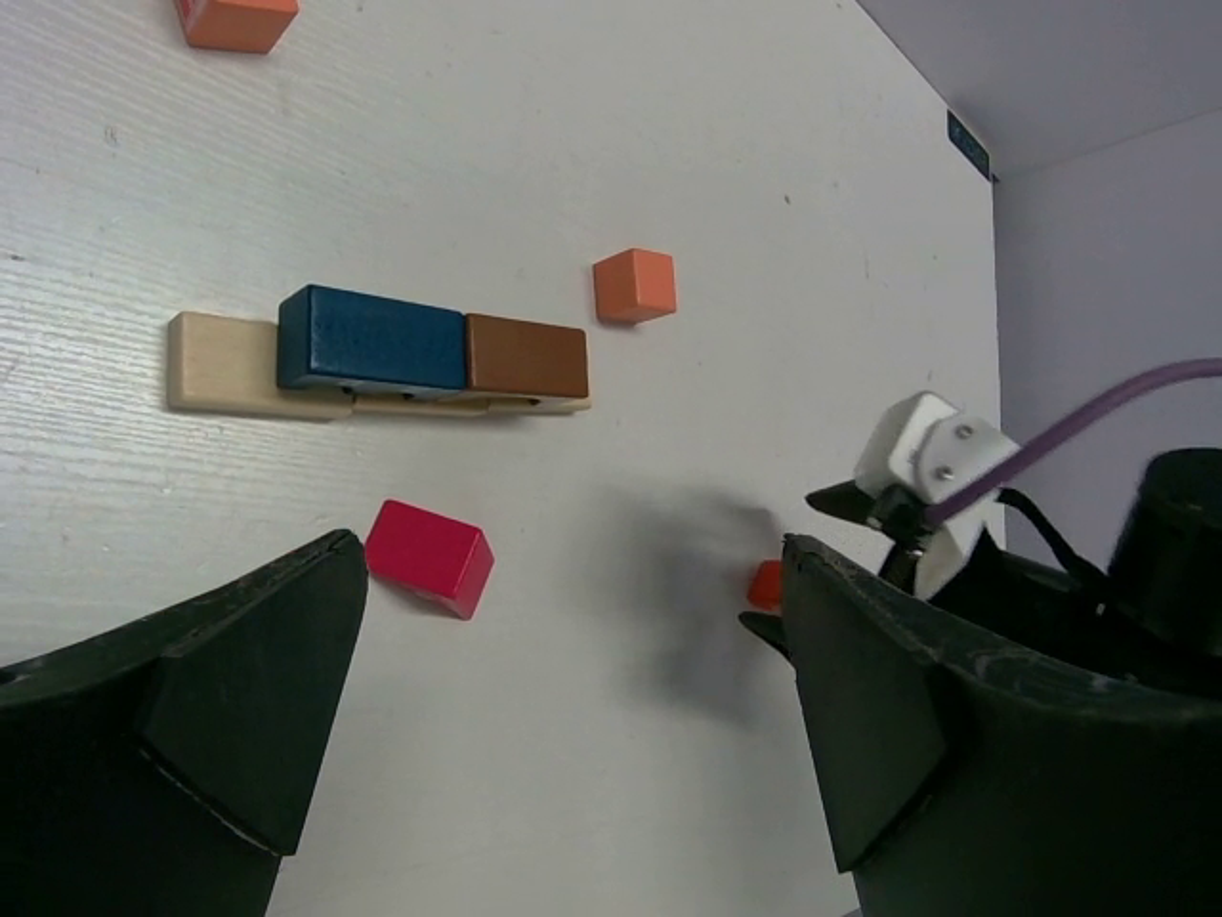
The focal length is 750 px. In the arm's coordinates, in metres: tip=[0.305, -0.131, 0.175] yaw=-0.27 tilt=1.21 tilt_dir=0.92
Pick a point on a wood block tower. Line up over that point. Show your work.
Wood block tower: pixel (373, 352)
Where the gripper would land: (261, 567)
Gap right in the image ≈ 0.014 m
Gap up in the image ≈ 0.071 m
Image right, in the arm's axes = (cos(yaw), sin(yaw)) = (cos(-0.27), sin(-0.27)) = (0.964, -0.267)
Image up, in the arm's axes = (-sin(yaw), cos(yaw)) = (0.267, 0.964)
Move = gap right × image right + gap up × image up = 0.014 × (0.964, -0.267) + 0.071 × (0.267, 0.964) = (0.032, 0.065) m
Target = tip + move = (0.305, -0.131) + (0.032, 0.065) = (0.337, -0.066) m
Length of the move = √(0.032² + 0.065²) = 0.072 m
Lined up already (within 0.02 m)? 0.072 ≥ 0.02, so no
